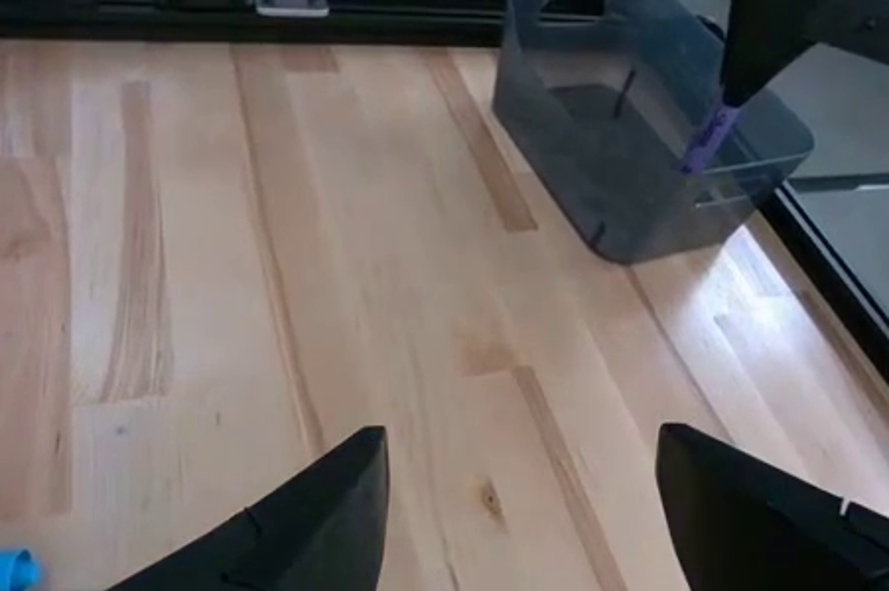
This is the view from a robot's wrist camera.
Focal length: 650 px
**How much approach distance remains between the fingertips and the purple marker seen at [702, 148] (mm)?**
Looks like 335 mm.

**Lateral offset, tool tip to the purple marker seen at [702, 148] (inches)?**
That's 5 in right.

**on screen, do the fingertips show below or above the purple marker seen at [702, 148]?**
The fingertips appear below the purple marker seen at [702, 148] in the photo.

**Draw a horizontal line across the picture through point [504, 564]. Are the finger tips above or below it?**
In the picture, the finger tips are above point [504, 564].

